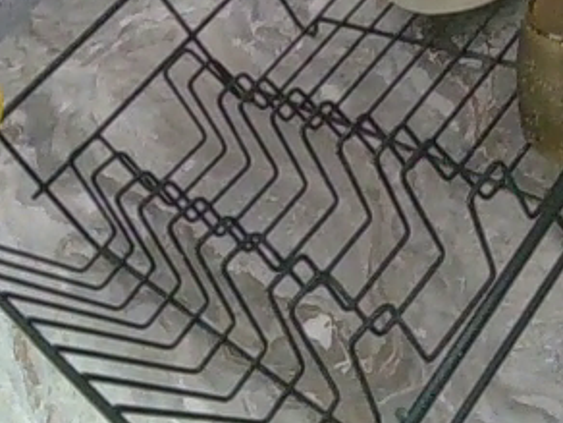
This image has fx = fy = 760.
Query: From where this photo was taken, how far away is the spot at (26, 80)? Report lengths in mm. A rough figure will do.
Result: 714 mm
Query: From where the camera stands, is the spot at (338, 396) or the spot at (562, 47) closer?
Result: The spot at (562, 47)
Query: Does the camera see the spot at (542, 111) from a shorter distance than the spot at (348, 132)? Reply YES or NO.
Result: YES
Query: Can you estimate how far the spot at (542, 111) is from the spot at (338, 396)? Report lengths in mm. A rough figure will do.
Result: 174 mm
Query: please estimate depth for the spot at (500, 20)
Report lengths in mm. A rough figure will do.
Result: 500 mm
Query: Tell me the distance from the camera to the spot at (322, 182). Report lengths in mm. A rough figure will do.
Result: 479 mm
